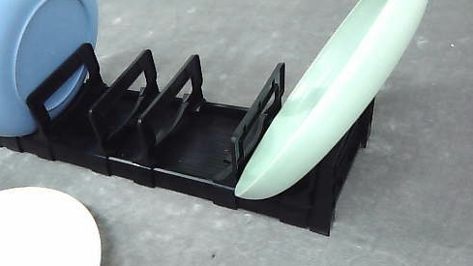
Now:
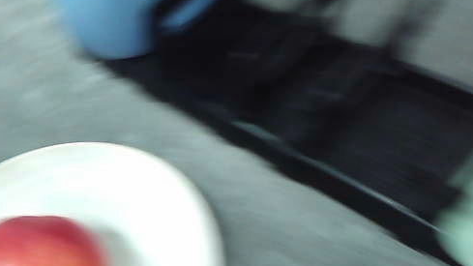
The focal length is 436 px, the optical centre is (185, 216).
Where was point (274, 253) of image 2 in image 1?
[141, 233]
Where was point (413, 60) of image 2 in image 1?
[217, 100]
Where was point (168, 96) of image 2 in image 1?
[58, 154]
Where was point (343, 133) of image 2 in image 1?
[176, 151]
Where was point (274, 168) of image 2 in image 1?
[135, 182]
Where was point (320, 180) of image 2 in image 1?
[163, 180]
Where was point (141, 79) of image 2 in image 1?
[37, 148]
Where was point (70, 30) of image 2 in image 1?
out of view
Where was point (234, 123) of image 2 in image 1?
[102, 158]
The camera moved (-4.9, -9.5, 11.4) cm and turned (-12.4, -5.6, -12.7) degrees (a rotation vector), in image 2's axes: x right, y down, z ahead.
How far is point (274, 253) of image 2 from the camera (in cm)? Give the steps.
Match in image 1: (141, 233)
Lens distortion: small
Corrected for the turn = (141, 233) rotated by (12.4, 5.6, 12.7) degrees = (191, 133)
Shift in y = 133 - 253 = -120 px
Pixels from centre = 133 - 216 = -83 px
Depth = (focal length × move down - pixels from centre × move ahead) / shift = (436 × (-9.5) - (-83) × 11.4) / (-120) = (-4142 - (-946.2)) / (-120) = -3195.8 / (-120) = 26.6 cm
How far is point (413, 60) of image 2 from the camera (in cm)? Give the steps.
Match in image 1: (217, 100)
Lens distortion: small
Corrected for the turn = (217, 100) rotated by (12.4, 5.6, 12.7) degrees = (303, 5)
Shift in x = 303 - 413 = -110 px
Pixels from centre = 303 - 185 = 118 px
Depth = (focal length × move right - pixels from centre × move ahead) / shift = (436 × (-4.9) - 118 × 11.4) / (-110) = (-2136.4 - 1345.2) / (-110) = -3481.6 / (-110) = 31.7 cm
